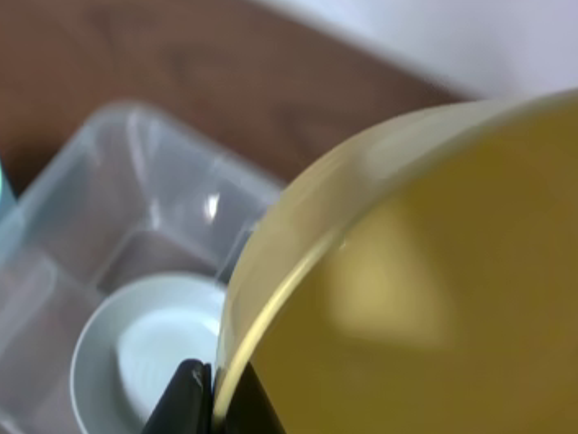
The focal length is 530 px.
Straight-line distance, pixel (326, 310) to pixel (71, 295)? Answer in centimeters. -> ~29.2 cm
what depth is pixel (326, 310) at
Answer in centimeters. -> ~13.2 cm
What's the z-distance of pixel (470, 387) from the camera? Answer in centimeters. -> ~14.6 cm
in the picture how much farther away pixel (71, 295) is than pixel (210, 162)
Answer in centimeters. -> ~8.9 cm
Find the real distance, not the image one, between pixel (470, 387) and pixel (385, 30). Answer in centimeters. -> ~36.7 cm
